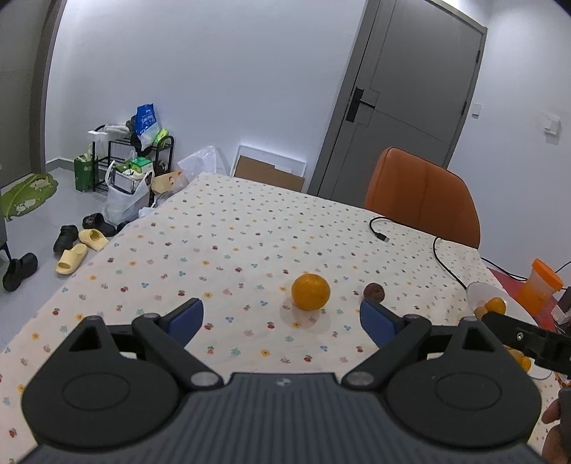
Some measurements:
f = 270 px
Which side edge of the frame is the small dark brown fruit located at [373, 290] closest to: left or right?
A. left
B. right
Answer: B
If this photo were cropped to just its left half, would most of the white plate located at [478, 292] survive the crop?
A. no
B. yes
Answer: A
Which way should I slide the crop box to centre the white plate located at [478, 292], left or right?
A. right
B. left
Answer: A
